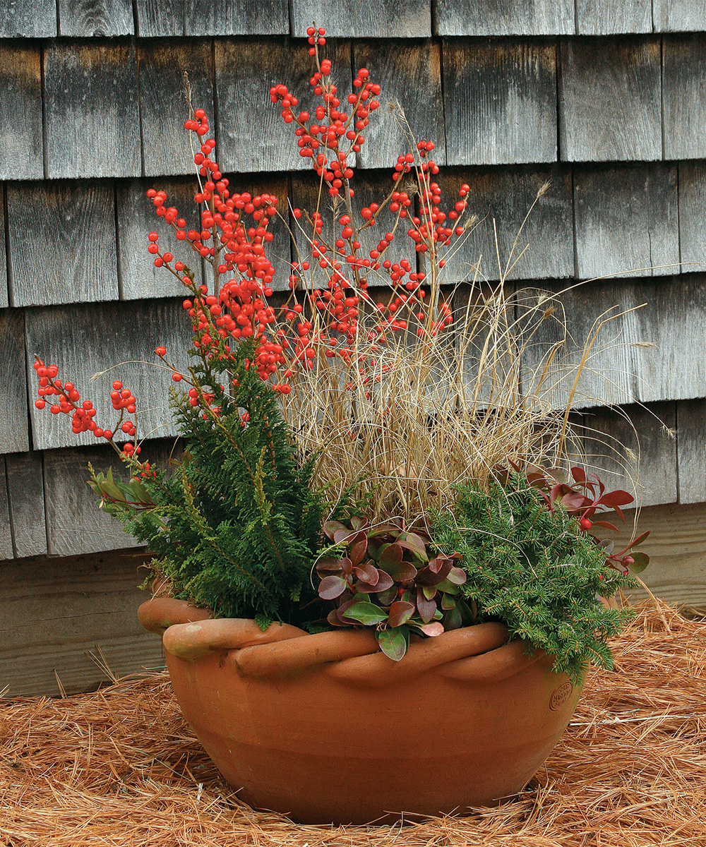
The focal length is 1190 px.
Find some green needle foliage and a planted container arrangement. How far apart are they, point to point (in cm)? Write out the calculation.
Green needle foliage: at (227, 500), depth ≈ 119.5 cm
Planted container arrangement: at (361, 495), depth ≈ 123.9 cm
Offset across the image ≈ 13.4 cm
Depth offset = 123.9 - 119.5 = 4.4 cm
Total distance = √(offset across the image² + depth offset²) = √(13.4² + 4.4²) = 14.1 cm
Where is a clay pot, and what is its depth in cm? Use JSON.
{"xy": [363, 713], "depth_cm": 111.4}
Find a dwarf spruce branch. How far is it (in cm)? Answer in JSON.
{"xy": [535, 572], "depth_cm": 115.1}
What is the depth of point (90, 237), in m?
1.524
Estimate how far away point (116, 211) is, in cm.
153.0
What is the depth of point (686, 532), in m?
1.819
